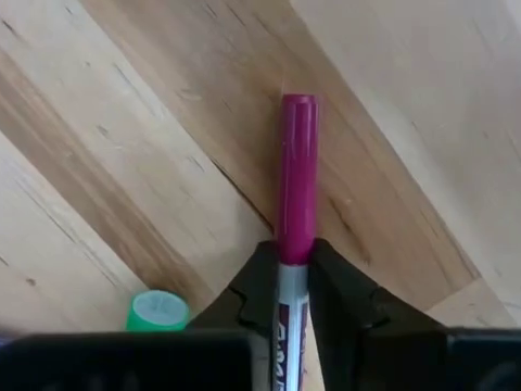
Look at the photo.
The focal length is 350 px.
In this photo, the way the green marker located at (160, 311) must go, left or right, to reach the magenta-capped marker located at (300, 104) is right.
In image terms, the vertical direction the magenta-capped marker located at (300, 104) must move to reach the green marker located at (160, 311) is down.
